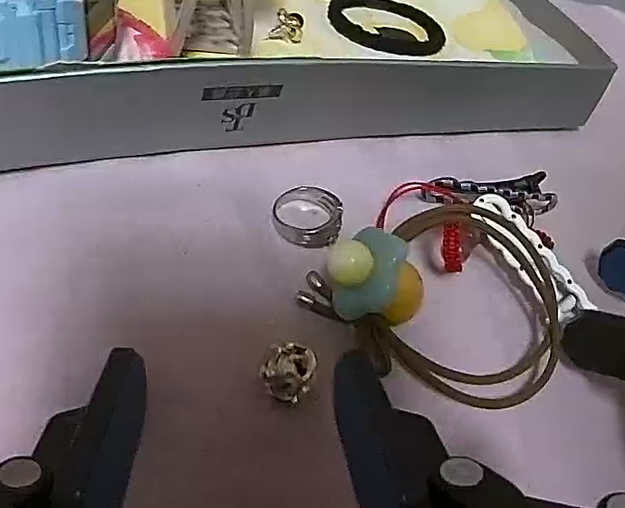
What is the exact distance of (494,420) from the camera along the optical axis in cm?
14.5

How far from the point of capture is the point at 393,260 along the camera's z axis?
14.2 cm

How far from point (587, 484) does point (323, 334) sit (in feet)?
0.292

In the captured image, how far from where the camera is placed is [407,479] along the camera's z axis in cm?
8.1

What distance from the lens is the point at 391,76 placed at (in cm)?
17.2

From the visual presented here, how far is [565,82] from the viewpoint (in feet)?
0.700

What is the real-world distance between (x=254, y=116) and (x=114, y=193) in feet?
0.156

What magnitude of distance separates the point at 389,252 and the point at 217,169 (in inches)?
2.46

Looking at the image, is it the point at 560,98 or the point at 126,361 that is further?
the point at 560,98

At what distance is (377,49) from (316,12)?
36mm

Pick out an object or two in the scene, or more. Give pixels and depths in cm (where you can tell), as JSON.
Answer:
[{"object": "flower-bead hair tie", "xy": [373, 281]}, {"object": "black hair tie", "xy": [384, 19]}, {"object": "clear ring", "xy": [307, 215]}, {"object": "small gold ring", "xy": [285, 27]}, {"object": "grey tray", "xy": [156, 130], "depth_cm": 15.7}, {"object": "blue watch", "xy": [8, 16], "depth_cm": 13.6}]

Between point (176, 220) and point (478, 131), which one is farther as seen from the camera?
point (478, 131)

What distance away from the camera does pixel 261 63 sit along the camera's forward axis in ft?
0.488

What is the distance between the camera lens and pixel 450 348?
6.13 inches

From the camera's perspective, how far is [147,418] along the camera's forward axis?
121mm

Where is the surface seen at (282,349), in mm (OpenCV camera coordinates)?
(-7, 23, 138)

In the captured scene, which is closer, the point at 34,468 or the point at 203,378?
the point at 34,468

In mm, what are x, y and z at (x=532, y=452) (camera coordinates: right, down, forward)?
(61, 54, 142)
